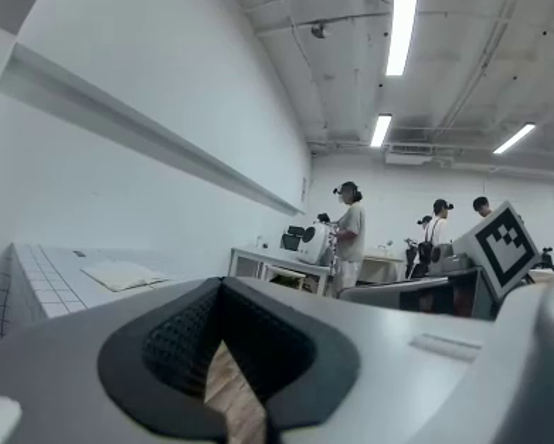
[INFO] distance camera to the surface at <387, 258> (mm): 4537
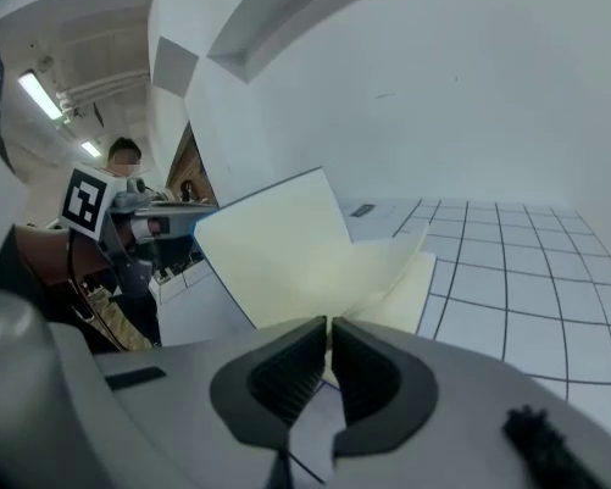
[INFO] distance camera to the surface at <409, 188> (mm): 434
